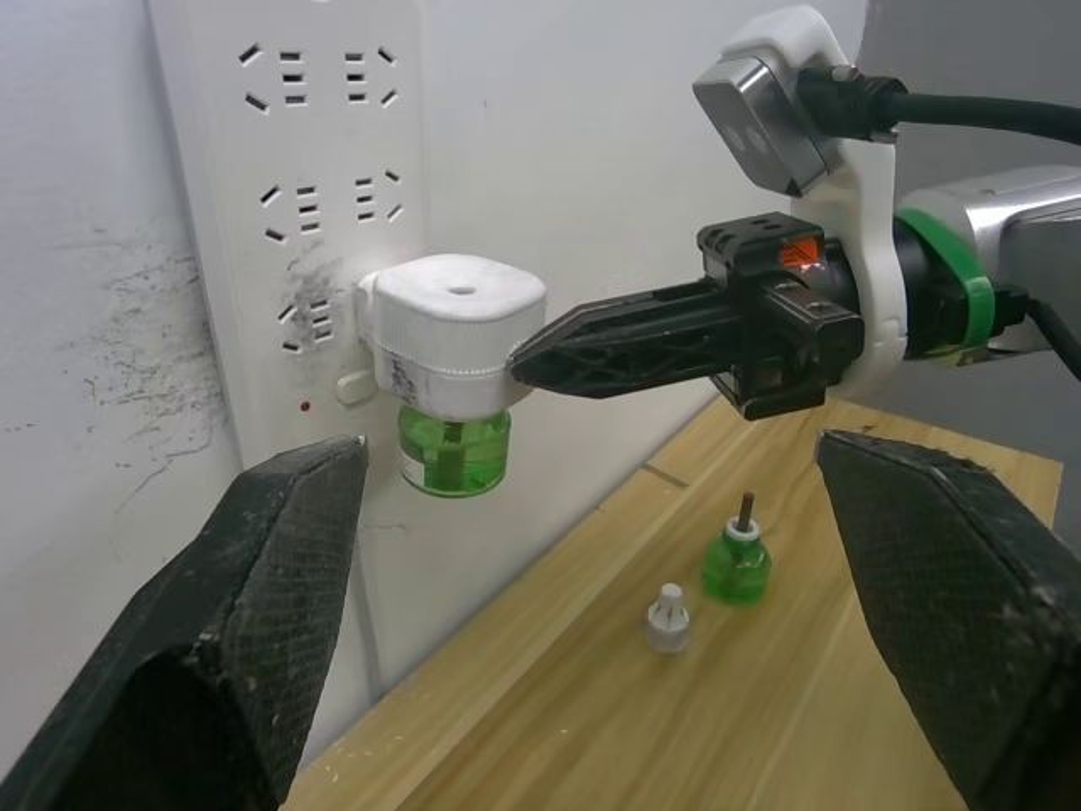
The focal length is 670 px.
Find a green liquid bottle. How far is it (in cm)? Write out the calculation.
Position in the image: (451, 460)
Opposite edges: (400, 450), (506, 457)
Size in the image = √((506 − 400)² + (457 − 450)²) = 106 px
Physical size ≈ 3.8 cm
Depth = focal length × physical size / size in the image = 670 × 3.8 / 106 = 24.0 cm
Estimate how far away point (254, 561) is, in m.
0.064
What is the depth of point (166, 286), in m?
0.215
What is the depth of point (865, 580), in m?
0.090
